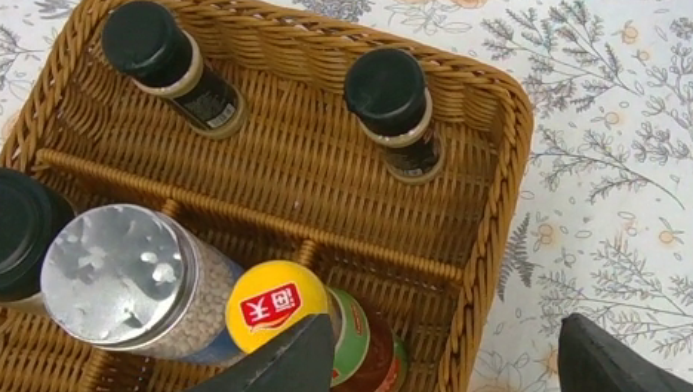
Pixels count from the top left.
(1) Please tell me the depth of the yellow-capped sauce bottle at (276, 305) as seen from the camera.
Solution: About 208 mm.
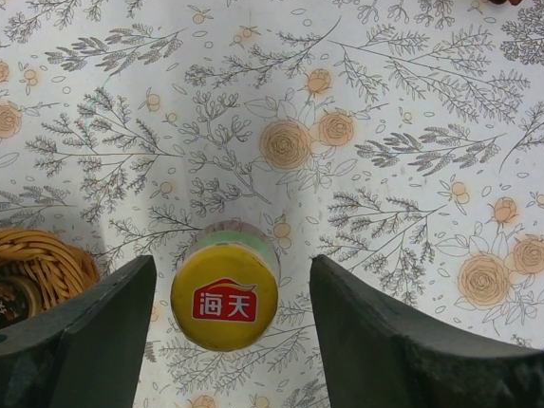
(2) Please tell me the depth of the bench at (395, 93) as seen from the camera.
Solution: About 329 mm.
